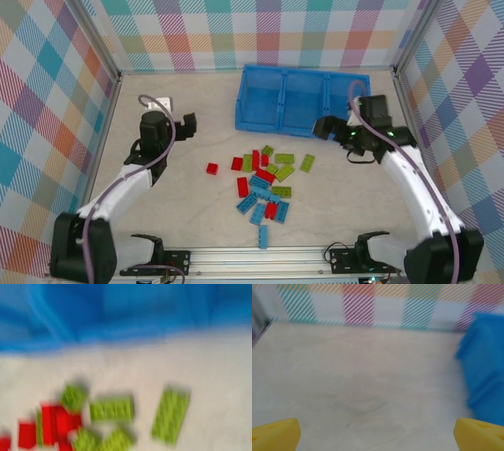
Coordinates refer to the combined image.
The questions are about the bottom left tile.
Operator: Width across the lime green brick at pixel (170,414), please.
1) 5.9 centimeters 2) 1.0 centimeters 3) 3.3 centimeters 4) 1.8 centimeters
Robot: 3
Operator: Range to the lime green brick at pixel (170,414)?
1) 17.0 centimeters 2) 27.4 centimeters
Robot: 2
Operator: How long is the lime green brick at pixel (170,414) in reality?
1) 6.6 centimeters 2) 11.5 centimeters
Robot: 1
